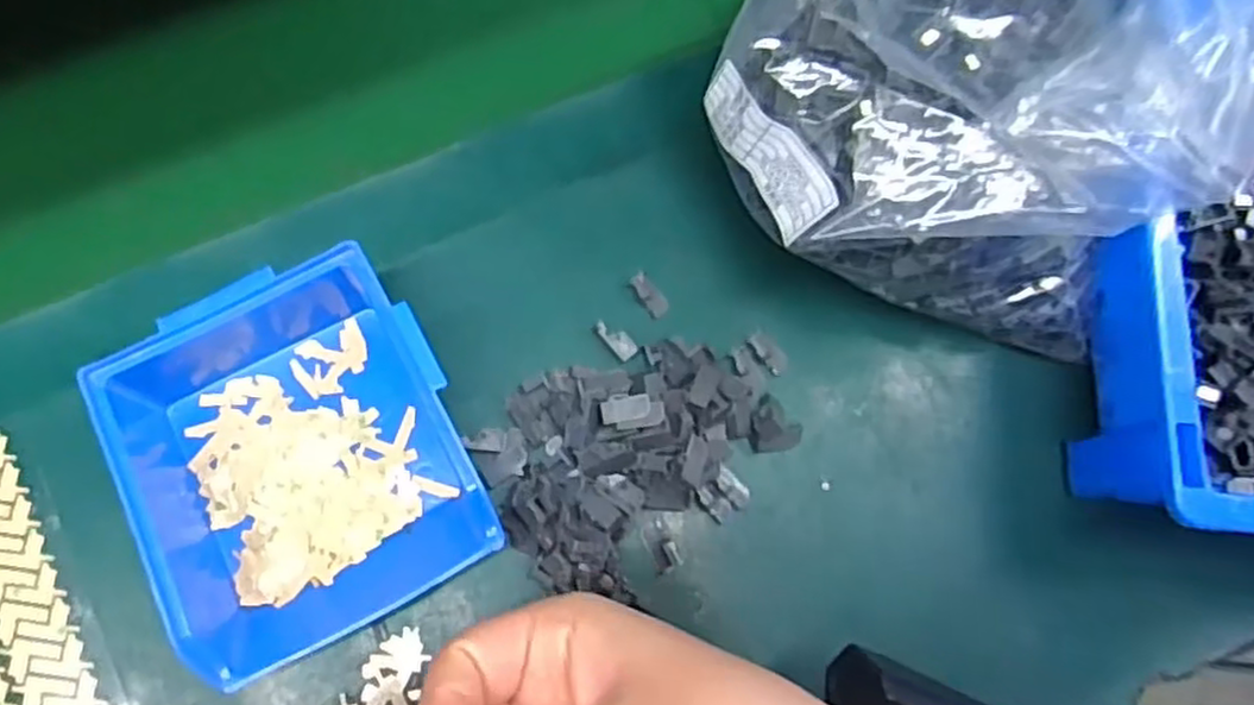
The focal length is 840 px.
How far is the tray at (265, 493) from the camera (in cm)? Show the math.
Endpoints: (132, 536), (445, 378)
True size ≈ 14.4 cm
Size in the image = √((445 - 132)² + (536 - 378)²) = 351 px
Depth = focal length × true size / size in the image = 840 × 14.4 / 351 = 34.5 cm
